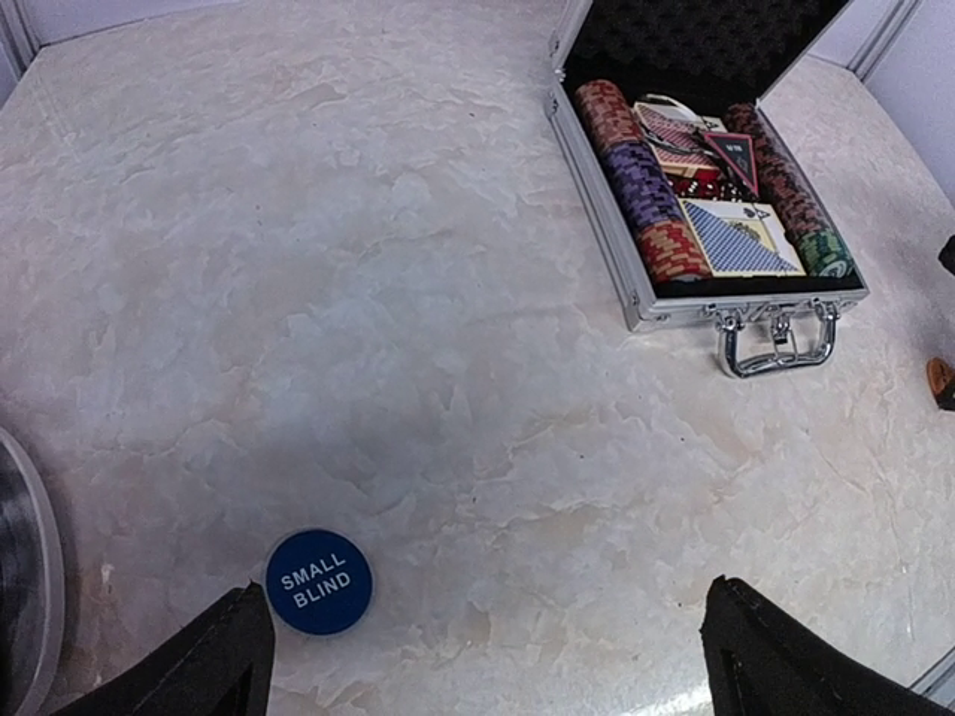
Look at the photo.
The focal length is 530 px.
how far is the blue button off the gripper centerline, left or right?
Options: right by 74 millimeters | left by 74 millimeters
left by 74 millimeters
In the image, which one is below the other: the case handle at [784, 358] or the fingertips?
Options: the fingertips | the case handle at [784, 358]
the fingertips
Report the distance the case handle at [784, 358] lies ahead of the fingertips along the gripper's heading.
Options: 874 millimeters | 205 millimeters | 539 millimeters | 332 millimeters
205 millimeters
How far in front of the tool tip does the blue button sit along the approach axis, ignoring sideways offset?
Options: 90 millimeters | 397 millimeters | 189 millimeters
90 millimeters
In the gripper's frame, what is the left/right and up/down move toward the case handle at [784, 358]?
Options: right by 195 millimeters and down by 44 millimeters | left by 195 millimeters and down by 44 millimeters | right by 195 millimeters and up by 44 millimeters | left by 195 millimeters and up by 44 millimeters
right by 195 millimeters and down by 44 millimeters
